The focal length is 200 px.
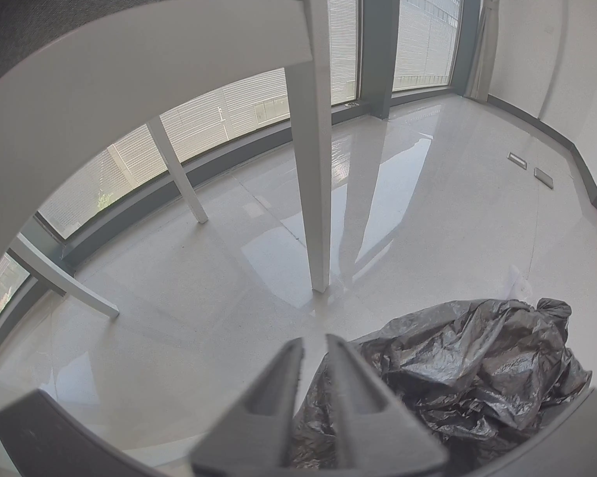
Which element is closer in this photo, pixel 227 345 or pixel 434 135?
pixel 227 345

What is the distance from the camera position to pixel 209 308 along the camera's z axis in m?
0.37

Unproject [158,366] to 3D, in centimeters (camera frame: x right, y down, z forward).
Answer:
(-27.1, 24.5, 30.4)

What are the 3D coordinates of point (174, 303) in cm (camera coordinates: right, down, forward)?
(-26.5, 14.0, 38.3)

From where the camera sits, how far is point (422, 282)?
1.194 feet

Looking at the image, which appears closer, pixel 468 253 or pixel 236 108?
pixel 468 253

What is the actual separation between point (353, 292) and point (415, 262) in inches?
6.07

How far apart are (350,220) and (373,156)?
0.33m

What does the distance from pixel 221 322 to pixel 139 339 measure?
0.653 feet

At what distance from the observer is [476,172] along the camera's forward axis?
0.57 m

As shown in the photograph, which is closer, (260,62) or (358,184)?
(260,62)

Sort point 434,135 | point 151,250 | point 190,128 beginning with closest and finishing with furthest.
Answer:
point 151,250 → point 190,128 → point 434,135

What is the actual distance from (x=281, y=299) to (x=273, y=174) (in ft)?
1.34

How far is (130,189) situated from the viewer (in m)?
0.55

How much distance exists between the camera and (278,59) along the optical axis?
0.08 meters

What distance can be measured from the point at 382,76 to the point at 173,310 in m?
1.15

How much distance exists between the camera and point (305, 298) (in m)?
0.37

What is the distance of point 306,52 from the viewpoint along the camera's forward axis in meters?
0.09

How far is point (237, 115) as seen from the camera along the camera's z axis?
0.64 meters

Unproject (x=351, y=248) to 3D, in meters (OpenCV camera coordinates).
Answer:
(0.116, 0.023, 0.431)

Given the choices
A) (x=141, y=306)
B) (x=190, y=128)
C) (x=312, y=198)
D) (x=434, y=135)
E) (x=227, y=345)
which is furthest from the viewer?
(x=434, y=135)

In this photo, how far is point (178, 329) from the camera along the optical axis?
1.144ft

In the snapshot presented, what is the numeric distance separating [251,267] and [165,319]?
0.22 m
